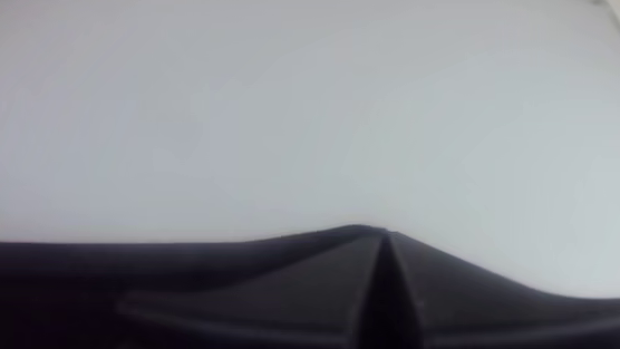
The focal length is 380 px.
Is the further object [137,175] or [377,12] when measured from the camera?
[377,12]

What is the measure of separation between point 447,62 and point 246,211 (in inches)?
13.51

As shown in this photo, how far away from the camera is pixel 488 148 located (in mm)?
442

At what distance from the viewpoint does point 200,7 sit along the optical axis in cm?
55.1

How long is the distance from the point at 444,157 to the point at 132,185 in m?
0.371

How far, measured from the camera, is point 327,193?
1.364ft

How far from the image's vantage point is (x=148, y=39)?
520mm

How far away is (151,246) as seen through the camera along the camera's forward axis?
1.230 feet

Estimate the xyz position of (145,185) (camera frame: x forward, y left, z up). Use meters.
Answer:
(0.416, 0.192, -0.016)

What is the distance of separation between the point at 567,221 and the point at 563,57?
311 millimetres

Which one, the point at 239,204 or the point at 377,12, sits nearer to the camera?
the point at 239,204

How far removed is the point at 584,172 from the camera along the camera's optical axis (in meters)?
0.426

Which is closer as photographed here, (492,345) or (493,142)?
(492,345)

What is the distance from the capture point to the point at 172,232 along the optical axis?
392mm

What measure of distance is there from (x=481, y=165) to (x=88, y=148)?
1.627ft

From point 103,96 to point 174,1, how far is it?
0.203 meters

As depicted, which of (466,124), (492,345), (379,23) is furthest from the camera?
(379,23)

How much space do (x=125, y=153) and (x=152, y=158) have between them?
0.133 ft

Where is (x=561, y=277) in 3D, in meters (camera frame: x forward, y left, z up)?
(0.364, -0.283, -0.128)

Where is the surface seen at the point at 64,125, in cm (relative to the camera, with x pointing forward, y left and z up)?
(45.0, 34.8, 5.7)

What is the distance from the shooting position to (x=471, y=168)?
430 mm

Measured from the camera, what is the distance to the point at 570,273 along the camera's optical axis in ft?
1.198

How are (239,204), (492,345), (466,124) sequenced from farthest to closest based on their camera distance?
1. (466,124)
2. (239,204)
3. (492,345)
